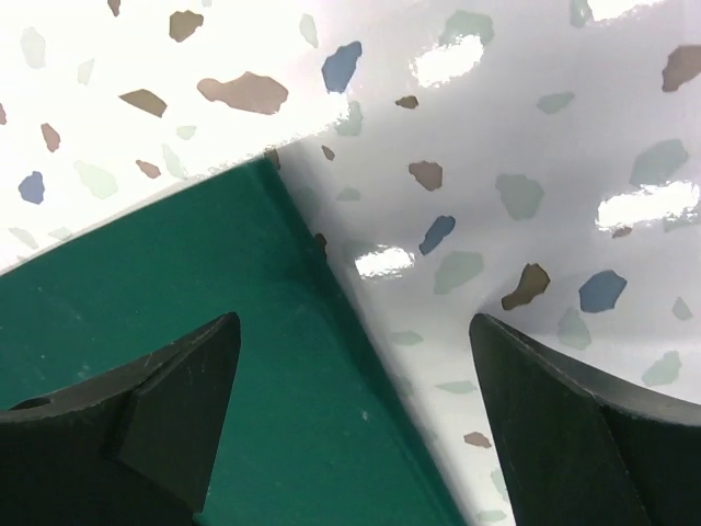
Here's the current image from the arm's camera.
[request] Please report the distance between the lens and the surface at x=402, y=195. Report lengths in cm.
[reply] 13.6 cm
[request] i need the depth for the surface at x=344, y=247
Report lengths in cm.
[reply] 15.2 cm
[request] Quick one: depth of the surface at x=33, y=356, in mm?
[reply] 240 mm
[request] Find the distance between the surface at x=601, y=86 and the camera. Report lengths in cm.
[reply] 10.8 cm
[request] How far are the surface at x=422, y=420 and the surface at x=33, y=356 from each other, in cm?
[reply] 21.9 cm
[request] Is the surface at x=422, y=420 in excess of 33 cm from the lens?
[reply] no
